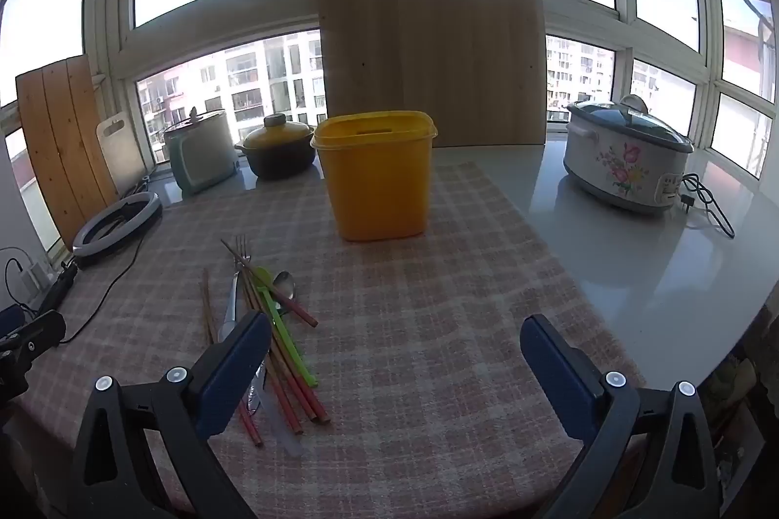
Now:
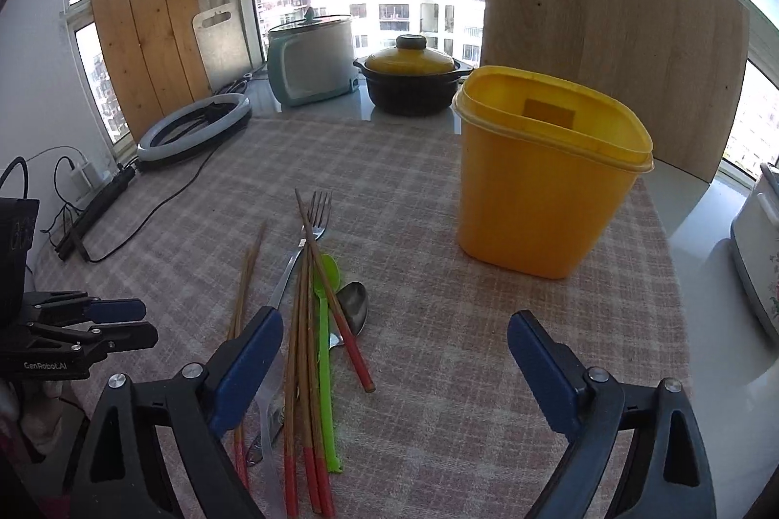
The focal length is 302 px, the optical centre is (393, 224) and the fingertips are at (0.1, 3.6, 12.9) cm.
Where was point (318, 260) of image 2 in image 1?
[254, 271]
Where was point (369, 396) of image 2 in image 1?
[316, 331]
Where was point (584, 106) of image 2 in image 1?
[395, 123]
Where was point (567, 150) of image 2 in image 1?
[384, 143]
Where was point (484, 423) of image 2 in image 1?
[399, 320]
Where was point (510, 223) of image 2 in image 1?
[365, 204]
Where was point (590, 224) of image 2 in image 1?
[417, 186]
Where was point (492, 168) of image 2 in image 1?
[342, 172]
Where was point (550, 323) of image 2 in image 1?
[420, 257]
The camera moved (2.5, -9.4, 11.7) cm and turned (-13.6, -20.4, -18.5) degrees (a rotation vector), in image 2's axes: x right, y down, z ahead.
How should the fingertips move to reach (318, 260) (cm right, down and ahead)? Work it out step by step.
Same point in image 1: (254, 271)
Lens distortion: small
With the camera's turn undone = (254, 271) rotated by (13.6, 20.4, 18.5) degrees = (373, 172)
Parallax in y = 172 - 260 = -88 px
Pixels from centre = 172 - 224 = -52 px
Depth = (focal length * move down - pixels from centre * move ahead) / parallax = (302 * (-9.4) - (-52) * 11.7) / (-88) = (-2838.8 - (-608.4)) / (-88) = -2230.4 / (-88) = 25.3 cm
Right of the camera = (x - centre x) * depth / focal length = (318 - 393) * 25.3 / 302 = -6.3 cm
Down from the camera = (y - centre y) * depth / focal length = (260 - 224) * 25.3 / 302 = 3.0 cm
Offset = (right, down, depth) - fingertips = (-6.3, 3.0, 25.3) - (0.1, 3.6, 12.9) = (-6.4, -0.6, 12.4) cm
Would closing now pinch that exact spot? no
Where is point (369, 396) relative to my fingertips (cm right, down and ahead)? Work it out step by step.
Same point in image 1: (316, 331)
Lens distortion: too large to triangulate
Depth ≈ 18.2 cm
Right of the camera ≈ -1.6 cm
Down from the camera ≈ 11.7 cm
Offset = (right, down, depth) - fingertips = (-1.6, 11.7, 18.2) - (0.1, 3.6, 12.9) = (-1.7, 8.1, 5.3) cm
Would closing now pinch that exact spot? no
